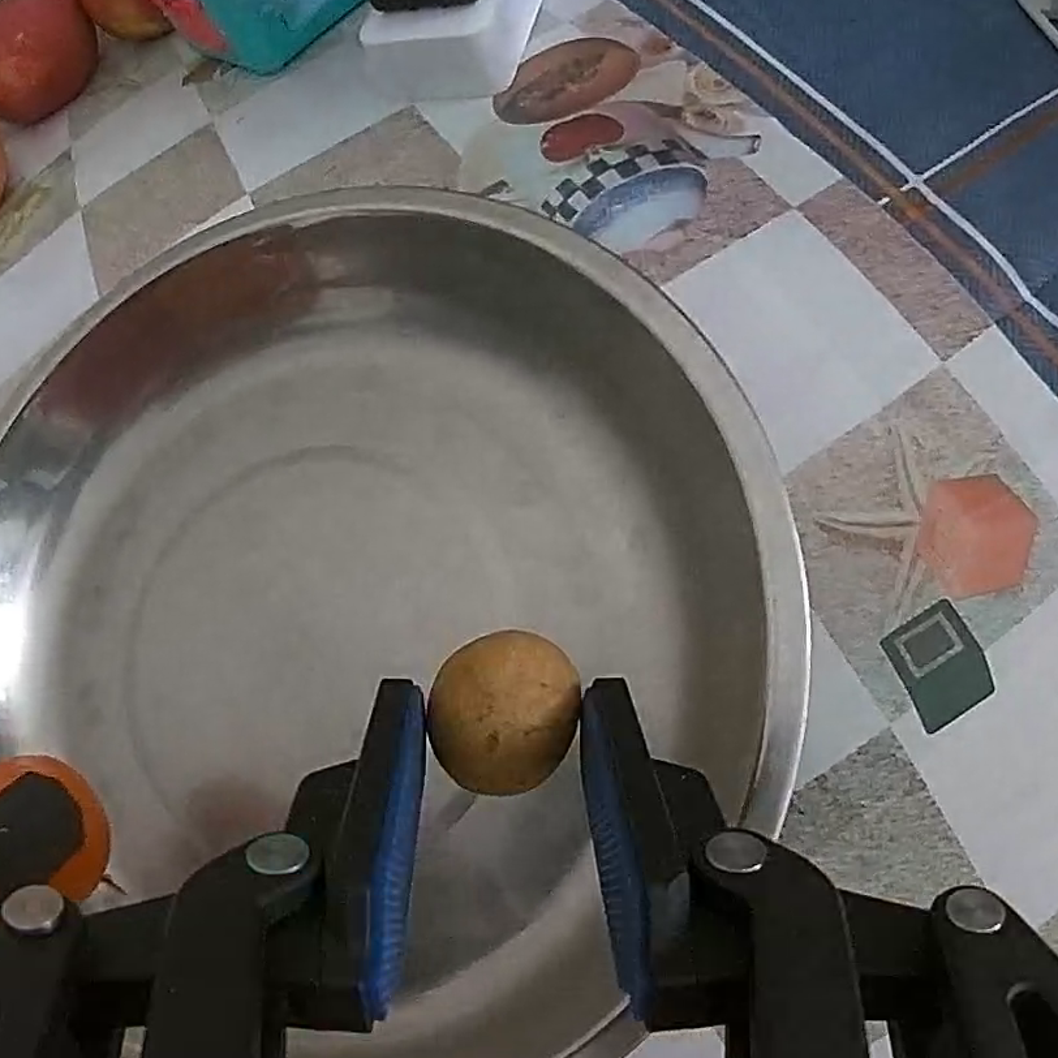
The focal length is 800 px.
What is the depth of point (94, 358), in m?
0.22
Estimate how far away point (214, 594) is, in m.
0.21
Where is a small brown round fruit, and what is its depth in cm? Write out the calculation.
Pixel: (503, 712)
Edge pixels: (504, 629), (504, 796)
Size in pixels = 796 - 629 = 167 px
Actual size ≈ 2.7 cm
Depth = focal length × actual size / size in pixels = 800 × 2.7 / 167 = 12.9 cm
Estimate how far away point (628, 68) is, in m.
0.24
